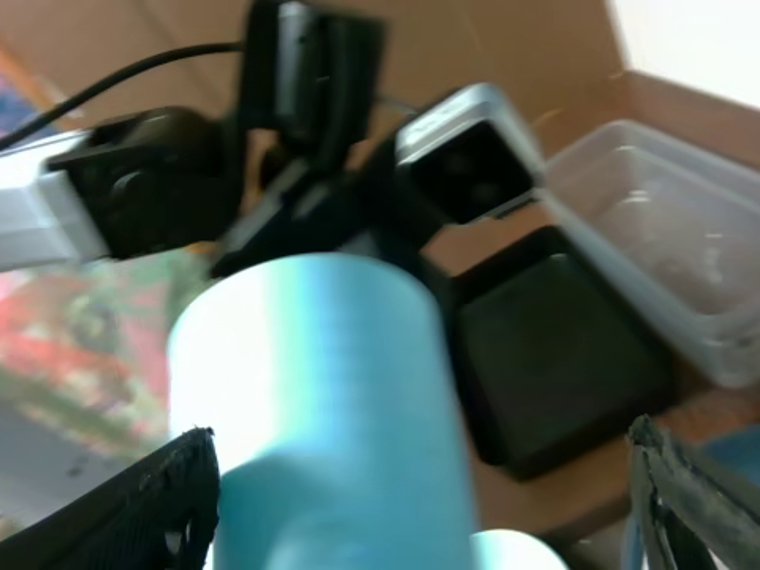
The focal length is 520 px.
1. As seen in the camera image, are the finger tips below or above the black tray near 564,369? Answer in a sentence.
The finger tips appear below the black tray near 564,369 in the camera image.
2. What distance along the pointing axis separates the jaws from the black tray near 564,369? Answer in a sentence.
The black tray near 564,369 lies ahead of the gripper tips, along the gripper axis, by 352 millimetres.
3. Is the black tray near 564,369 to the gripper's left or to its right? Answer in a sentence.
The black tray near 564,369 lies to the gripper's right.
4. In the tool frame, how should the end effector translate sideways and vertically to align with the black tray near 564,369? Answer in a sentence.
In the gripper's own frame, pointing the fingers straight at the black tray near 564,369 calls for a shift of 146 millimetres right and 215 millimetres down.
